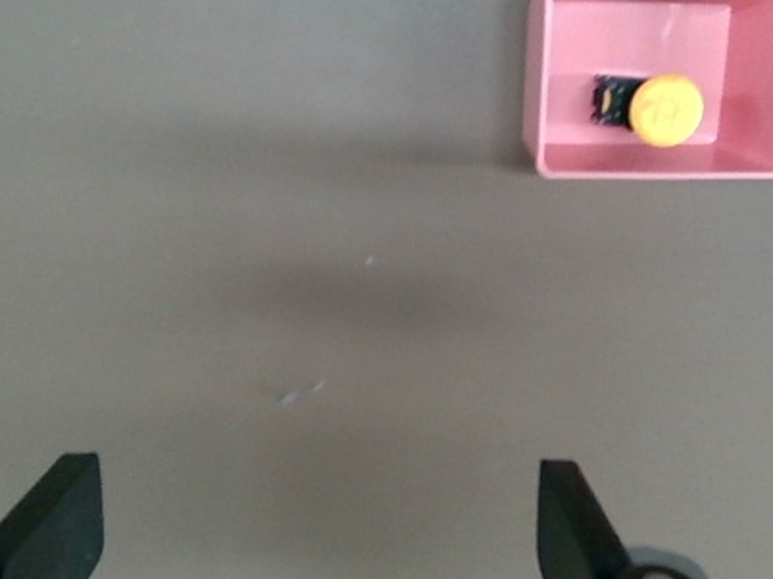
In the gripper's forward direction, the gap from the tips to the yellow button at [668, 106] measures 242 millimeters.
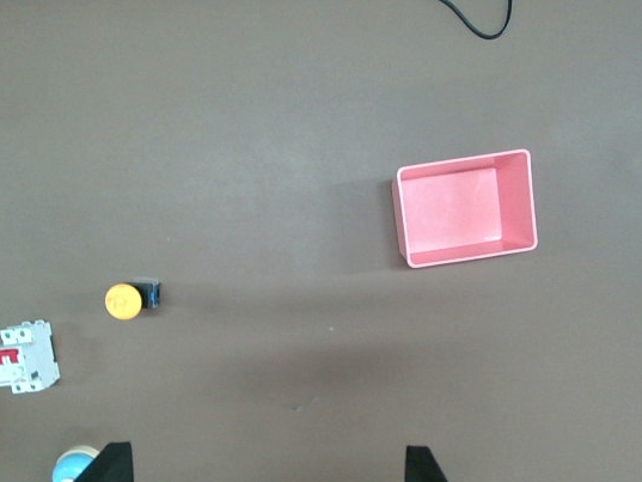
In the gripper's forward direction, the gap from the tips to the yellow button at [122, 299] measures 336 millimeters.
